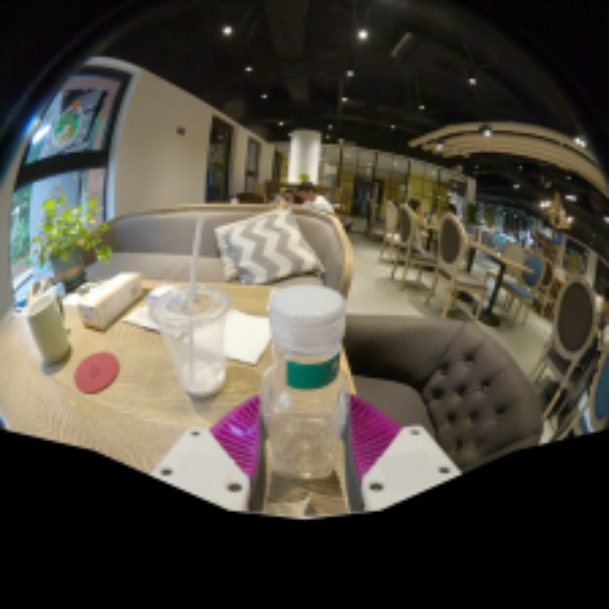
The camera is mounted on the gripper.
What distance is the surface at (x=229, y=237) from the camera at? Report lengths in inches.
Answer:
roughly 45.8 in
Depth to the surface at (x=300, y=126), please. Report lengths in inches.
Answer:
roughly 155.0 in
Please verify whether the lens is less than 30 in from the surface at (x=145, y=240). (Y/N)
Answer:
N
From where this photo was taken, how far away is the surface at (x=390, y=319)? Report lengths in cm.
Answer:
roughly 66.3 cm
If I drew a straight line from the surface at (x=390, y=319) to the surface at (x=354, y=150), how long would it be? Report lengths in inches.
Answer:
roughly 237.4 in
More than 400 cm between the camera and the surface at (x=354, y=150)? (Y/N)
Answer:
Y
